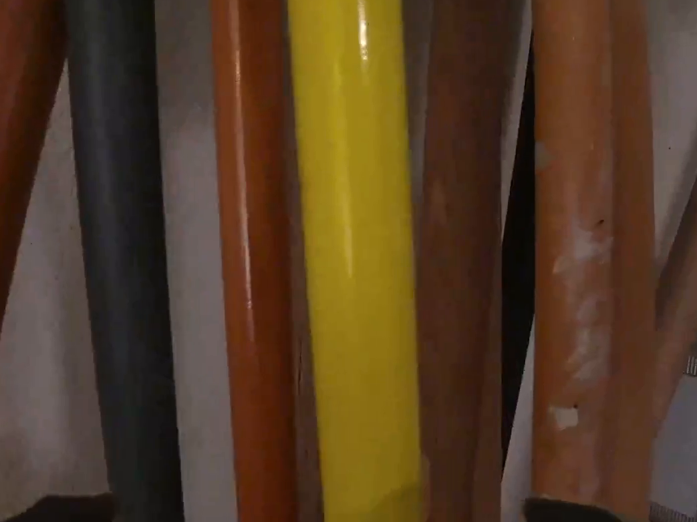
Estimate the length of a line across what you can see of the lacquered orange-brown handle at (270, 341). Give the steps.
Physical size ~ 2.3 cm
Edge pixels: (226, 343), (295, 340)
Apparent size = sqrt((295 - 226)**2 + (343 - 340)**2) = 69 px
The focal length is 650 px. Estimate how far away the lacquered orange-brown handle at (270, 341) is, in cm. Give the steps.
Distance = focal length * physical size / apparent size = 650 * 2.3 / 69 = 21.7 cm
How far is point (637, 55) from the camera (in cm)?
24.1
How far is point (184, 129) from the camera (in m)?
0.33
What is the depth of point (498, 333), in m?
0.28
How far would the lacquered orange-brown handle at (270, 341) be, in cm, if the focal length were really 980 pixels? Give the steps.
Distance = focal length * physical size / apparent size = 980 * 2.3 / 69 = 32.7 cm
